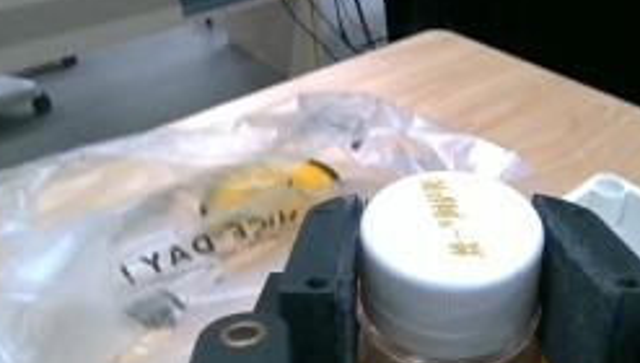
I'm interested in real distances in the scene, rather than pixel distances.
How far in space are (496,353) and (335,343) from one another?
0.078 ft

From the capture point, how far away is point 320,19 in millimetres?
1739

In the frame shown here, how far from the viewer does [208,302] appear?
34.9 centimetres

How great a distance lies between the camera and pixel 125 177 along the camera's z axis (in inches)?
13.82

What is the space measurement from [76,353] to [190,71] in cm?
183.8

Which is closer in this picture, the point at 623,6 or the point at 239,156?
the point at 239,156

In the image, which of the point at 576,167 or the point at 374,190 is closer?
the point at 374,190

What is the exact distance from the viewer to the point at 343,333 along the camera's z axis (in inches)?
2.91

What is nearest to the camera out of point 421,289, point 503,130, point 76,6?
point 421,289

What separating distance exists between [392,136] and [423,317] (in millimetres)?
285

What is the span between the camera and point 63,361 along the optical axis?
0.246 m

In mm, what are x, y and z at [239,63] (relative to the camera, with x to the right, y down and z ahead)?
(-272, -410, 2035)

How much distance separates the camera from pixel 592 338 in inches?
2.71

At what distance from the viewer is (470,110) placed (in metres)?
0.518

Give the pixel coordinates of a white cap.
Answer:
(452, 242)

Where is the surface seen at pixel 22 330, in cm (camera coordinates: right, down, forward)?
(-12.0, 6.1, 24.1)

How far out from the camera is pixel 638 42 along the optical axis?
1.253 metres

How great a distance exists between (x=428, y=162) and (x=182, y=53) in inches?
76.19
